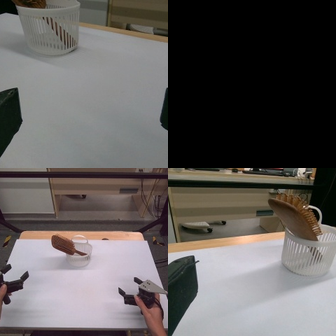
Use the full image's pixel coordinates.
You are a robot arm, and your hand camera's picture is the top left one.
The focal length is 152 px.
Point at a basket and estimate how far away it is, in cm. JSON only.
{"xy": [49, 29], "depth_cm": 29.1}
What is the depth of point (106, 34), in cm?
42.9
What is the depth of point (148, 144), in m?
0.17
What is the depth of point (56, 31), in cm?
29.5
